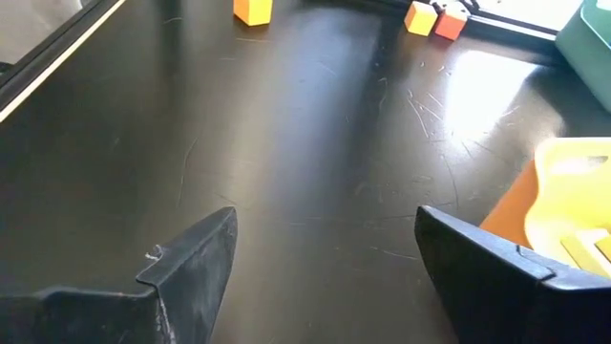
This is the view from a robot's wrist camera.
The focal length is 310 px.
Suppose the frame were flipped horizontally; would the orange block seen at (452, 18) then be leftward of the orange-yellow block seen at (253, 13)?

yes

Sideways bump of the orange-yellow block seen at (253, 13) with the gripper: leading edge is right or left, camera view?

left

